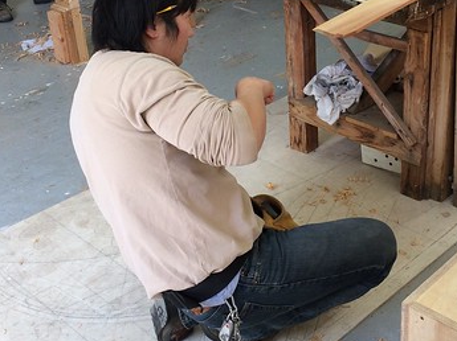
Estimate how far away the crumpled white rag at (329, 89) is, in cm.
278.7
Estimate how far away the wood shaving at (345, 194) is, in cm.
275.8
